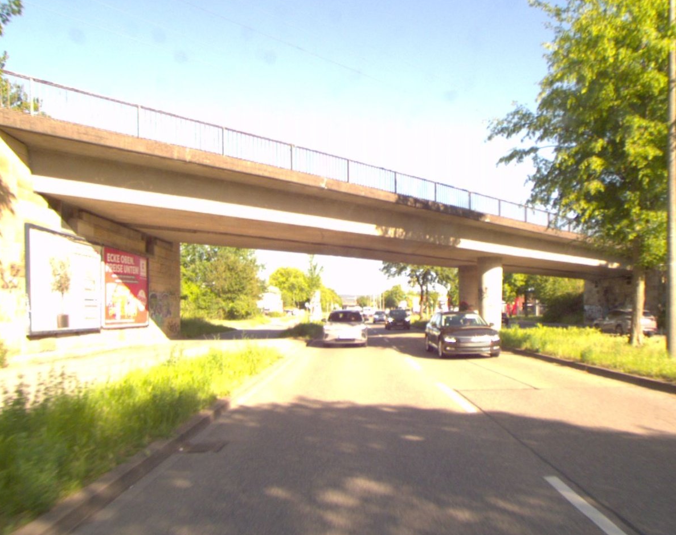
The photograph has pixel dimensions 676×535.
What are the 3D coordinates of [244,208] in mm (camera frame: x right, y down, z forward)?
(-3070, -1867, 17437)

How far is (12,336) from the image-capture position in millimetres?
12493

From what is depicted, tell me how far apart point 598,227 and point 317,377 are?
922cm

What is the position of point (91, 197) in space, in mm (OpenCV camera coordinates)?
(-6604, -1839, 14431)

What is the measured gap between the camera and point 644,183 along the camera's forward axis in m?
13.8

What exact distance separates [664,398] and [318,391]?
6.42 meters

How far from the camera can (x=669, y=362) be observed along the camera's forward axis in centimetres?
1221

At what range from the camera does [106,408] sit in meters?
6.47

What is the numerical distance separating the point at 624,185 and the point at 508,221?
1061cm

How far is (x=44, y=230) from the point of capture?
45.6 ft

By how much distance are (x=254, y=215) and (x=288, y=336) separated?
11.4 m

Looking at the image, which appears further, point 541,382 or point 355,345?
point 355,345

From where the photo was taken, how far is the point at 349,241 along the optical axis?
73.6 feet

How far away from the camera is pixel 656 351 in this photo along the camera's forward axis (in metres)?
14.8

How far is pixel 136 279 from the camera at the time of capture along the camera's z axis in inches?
759

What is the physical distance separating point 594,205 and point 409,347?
1078 cm

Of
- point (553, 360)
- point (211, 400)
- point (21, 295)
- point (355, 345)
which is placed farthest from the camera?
point (355, 345)

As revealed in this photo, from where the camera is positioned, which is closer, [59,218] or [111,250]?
[59,218]

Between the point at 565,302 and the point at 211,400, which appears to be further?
the point at 565,302

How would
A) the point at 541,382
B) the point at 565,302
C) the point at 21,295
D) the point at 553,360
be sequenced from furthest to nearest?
the point at 565,302, the point at 553,360, the point at 21,295, the point at 541,382

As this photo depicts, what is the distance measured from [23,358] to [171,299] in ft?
34.3

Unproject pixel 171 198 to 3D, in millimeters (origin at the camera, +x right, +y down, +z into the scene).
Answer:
(-4941, -1987, 15851)

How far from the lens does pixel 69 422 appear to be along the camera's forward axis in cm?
572
